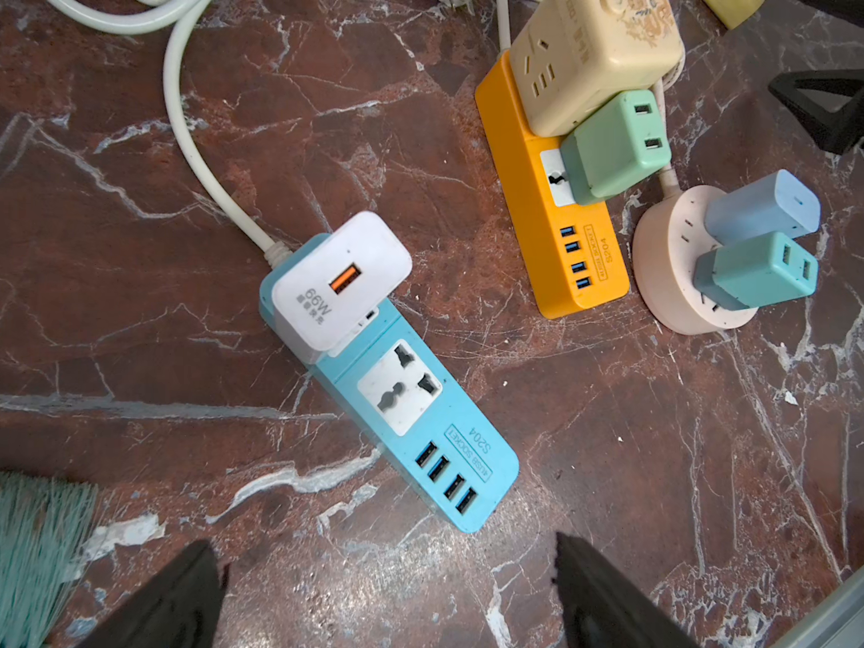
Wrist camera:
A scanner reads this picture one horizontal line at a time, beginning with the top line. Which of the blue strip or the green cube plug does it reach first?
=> the green cube plug
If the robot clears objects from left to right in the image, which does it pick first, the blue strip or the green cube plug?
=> the blue strip
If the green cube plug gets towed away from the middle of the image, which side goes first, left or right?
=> right
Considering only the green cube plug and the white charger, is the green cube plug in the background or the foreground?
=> the background
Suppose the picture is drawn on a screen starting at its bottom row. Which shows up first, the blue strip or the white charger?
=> the blue strip
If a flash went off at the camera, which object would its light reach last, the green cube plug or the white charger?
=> the green cube plug
